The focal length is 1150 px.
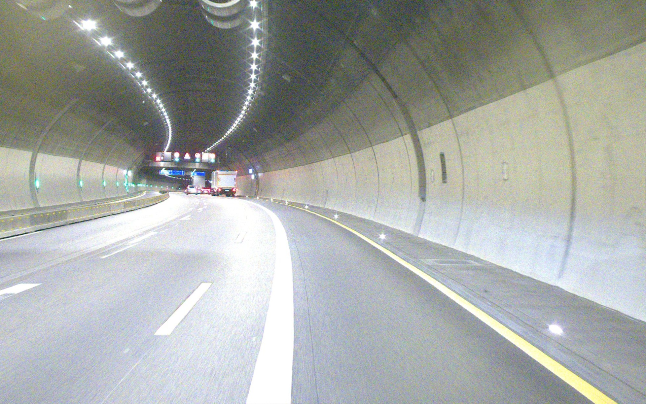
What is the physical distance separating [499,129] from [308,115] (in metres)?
48.4

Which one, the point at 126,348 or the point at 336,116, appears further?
the point at 336,116

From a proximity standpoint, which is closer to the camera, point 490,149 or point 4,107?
point 490,149

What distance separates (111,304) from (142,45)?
42.3 m

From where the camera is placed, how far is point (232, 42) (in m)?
53.7

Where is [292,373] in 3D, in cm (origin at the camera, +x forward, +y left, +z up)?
(915, 23, -138)

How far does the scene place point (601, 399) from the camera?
8106 mm

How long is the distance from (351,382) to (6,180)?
46.7m

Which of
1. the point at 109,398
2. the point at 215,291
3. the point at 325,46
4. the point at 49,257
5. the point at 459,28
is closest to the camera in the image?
the point at 109,398

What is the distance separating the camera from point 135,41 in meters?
52.9

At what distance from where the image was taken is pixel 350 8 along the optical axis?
3015 cm

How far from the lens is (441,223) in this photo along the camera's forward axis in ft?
100

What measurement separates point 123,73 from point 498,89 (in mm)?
43756

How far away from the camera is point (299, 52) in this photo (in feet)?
153

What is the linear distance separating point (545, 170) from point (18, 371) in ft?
38.1

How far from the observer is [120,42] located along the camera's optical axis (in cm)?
5132

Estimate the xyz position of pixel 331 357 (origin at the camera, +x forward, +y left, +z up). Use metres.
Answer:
(10.01, -0.09, -1.37)

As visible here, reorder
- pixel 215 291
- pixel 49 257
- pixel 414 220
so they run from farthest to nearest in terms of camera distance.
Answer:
pixel 414 220 → pixel 49 257 → pixel 215 291

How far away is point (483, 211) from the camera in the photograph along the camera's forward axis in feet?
81.3

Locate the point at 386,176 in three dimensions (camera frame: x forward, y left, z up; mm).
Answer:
(47190, -2665, 860)

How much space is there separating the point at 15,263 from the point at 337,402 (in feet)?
46.8

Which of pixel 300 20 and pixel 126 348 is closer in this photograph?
pixel 126 348

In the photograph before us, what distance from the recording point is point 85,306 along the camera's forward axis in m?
14.0
